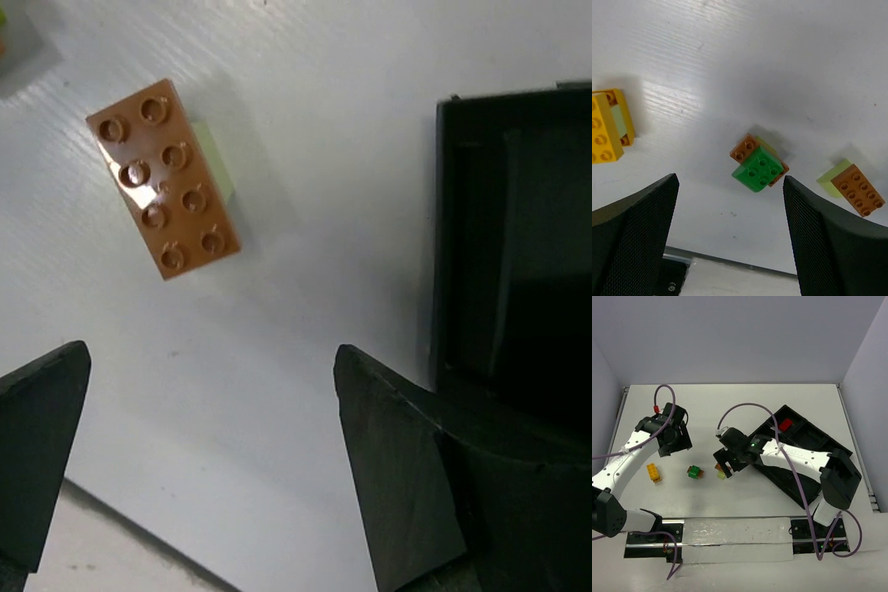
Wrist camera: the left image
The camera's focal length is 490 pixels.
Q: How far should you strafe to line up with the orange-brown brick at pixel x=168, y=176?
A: 0.6 in left
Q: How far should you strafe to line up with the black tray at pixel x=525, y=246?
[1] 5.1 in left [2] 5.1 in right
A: [2]
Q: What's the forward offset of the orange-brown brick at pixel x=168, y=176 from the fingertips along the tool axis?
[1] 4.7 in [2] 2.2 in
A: [2]
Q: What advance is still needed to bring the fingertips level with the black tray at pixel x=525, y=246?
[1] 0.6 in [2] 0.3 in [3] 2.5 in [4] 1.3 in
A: [3]
